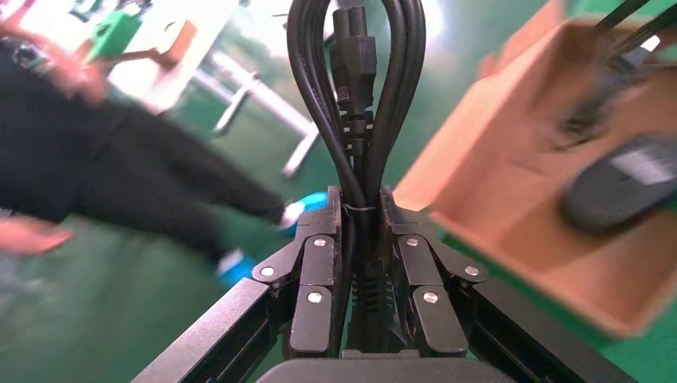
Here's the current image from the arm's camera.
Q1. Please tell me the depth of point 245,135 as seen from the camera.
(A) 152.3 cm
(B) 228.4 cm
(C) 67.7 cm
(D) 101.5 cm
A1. (B)

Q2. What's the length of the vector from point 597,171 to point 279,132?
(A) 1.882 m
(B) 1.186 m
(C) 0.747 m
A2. (A)

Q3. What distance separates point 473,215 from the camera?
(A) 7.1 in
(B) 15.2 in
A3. (B)

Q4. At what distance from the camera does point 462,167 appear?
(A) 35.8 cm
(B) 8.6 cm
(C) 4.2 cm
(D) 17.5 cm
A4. (A)

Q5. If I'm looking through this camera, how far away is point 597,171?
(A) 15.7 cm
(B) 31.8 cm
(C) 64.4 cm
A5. (B)

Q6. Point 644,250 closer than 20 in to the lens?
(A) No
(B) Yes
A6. (B)

